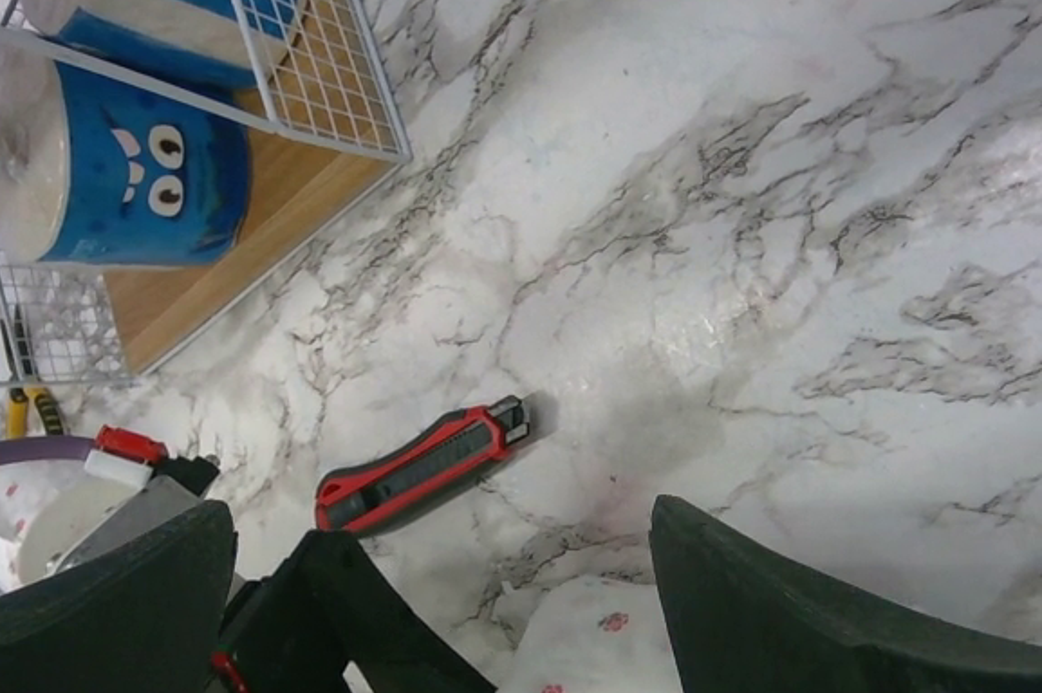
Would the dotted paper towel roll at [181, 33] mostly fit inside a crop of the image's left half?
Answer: Yes.
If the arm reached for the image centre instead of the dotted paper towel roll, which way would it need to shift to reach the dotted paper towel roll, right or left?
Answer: Left.
